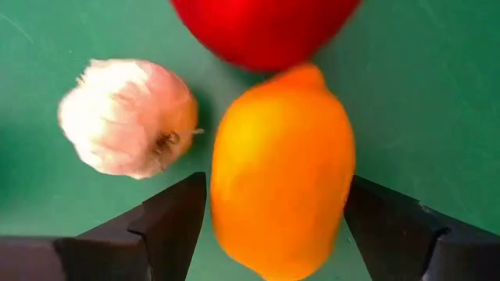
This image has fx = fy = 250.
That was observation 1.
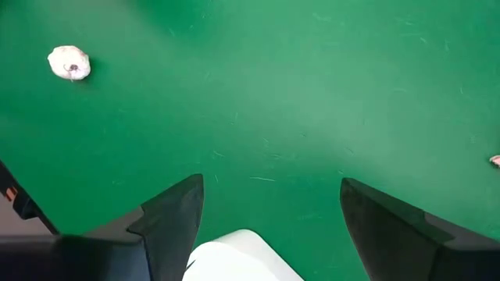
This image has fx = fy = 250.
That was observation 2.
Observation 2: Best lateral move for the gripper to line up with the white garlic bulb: left.
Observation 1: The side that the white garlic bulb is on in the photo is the left.
